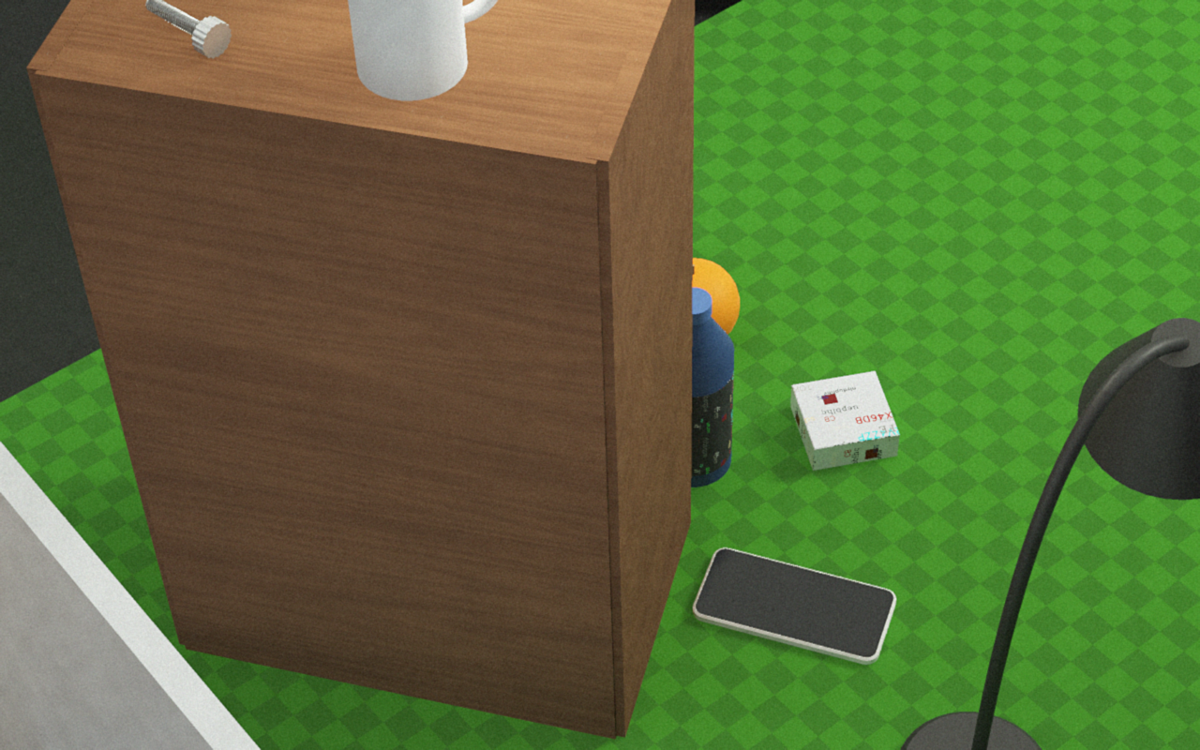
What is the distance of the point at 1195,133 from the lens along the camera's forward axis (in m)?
2.27

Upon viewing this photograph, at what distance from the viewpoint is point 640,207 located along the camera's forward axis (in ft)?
4.89

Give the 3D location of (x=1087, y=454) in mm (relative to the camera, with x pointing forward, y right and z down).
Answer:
(1993, 417, 68)

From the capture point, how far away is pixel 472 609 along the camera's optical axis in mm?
1732

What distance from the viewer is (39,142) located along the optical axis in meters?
3.44

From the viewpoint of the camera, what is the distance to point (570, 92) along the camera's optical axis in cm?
141.1

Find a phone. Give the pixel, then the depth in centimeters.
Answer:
[795, 606], 188.1 centimeters

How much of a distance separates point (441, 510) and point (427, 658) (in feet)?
0.62

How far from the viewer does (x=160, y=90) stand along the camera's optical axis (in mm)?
1421

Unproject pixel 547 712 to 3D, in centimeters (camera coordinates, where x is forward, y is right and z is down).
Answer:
(180.6, -4.0, 26.1)

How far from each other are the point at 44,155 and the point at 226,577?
178.0 cm

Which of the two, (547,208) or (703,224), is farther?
(703,224)

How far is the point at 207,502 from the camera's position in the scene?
1.72 meters

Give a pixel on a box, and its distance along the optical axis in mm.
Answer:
(844, 420), 1987 mm

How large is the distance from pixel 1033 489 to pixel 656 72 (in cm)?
66.7

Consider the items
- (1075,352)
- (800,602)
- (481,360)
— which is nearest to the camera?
(481,360)

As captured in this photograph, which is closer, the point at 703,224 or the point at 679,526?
the point at 679,526

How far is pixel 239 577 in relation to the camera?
1.78 metres

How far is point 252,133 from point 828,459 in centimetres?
72.3
